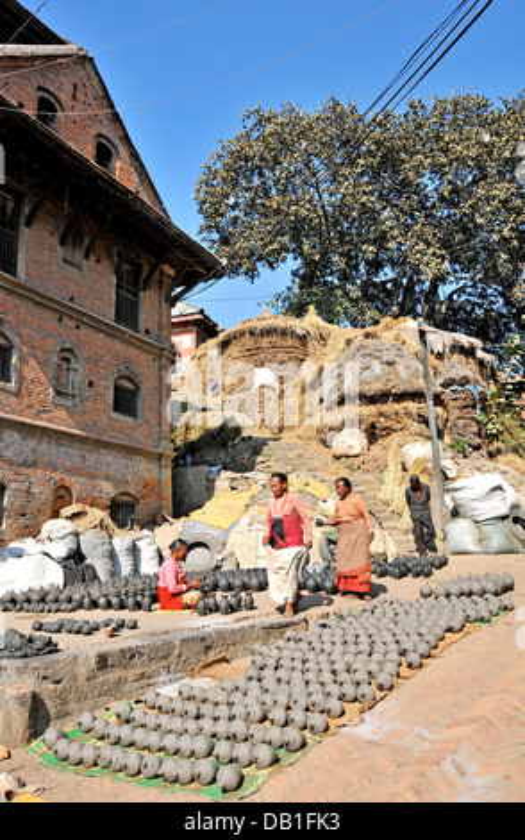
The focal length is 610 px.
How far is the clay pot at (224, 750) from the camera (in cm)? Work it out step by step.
Edge pixels: (223, 739), (223, 764)
Actual size ~ 14.9 cm
Size in the image = 764 - 739 = 25 px
Depth = focal length * actual size / size in the image = 610 * 14.9 / 25 = 363.6 cm
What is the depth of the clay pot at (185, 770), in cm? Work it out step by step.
Edge pixels: (185, 758), (185, 785)
Actual size ~ 15.0 cm
Size in the image = 785 - 758 = 27 px
Depth = focal length * actual size / size in the image = 610 * 15.0 / 27 = 338.9 cm
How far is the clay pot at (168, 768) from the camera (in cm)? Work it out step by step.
Edge pixels: (170, 756), (169, 783)
Actual size ~ 15.0 cm
Size in the image = sqrt((170 - 169)**2 + (783 - 756)**2) = 27 px
Depth = focal length * actual size / size in the image = 610 * 15.0 / 27 = 338.9 cm
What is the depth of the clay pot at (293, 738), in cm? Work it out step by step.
Edge pixels: (293, 727), (293, 752)
Actual size ~ 15.8 cm
Size in the image = 752 - 727 = 25 px
Depth = focal length * actual size / size in the image = 610 * 15.8 / 25 = 385.5 cm
